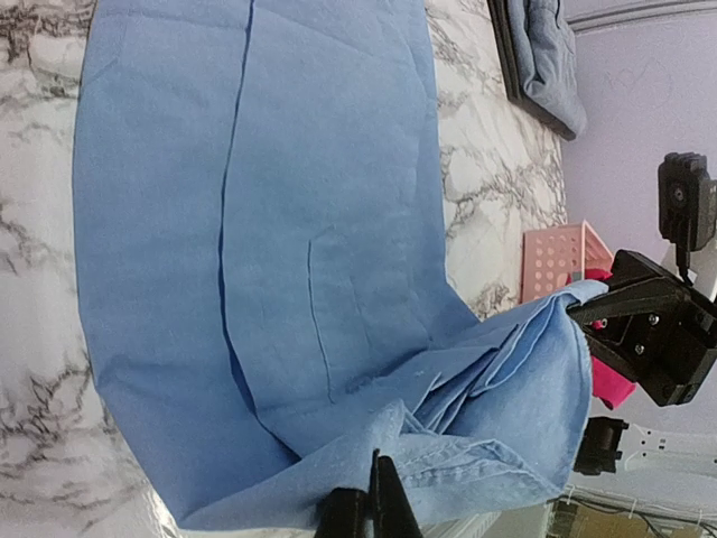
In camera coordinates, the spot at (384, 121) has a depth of 26.1 cm.
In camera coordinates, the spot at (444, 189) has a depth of 32.2 cm.
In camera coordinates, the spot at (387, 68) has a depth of 26.5 cm.
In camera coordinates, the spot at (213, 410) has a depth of 16.9 cm.
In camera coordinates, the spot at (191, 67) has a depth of 16.1 cm.
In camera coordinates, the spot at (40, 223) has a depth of 11.7 cm.
